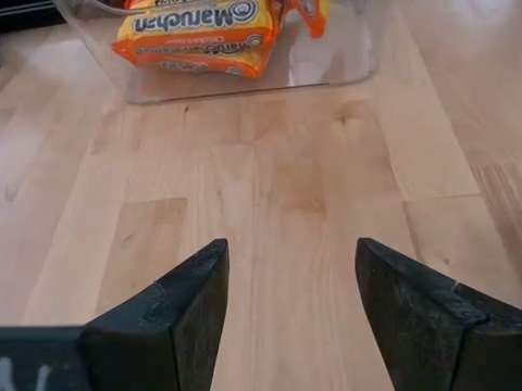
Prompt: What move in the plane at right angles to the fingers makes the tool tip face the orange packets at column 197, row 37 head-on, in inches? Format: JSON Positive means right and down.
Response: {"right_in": -2.4, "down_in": -3.1}

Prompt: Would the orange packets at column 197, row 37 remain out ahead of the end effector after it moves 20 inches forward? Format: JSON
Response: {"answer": false}

